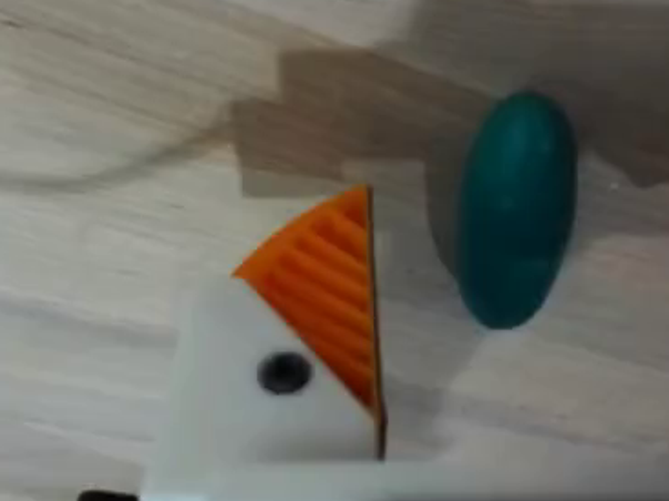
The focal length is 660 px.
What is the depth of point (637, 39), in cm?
17.4
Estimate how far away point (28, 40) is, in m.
0.173
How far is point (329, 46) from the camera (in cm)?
17.4
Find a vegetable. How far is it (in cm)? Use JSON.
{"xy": [514, 212], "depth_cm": 17.1}
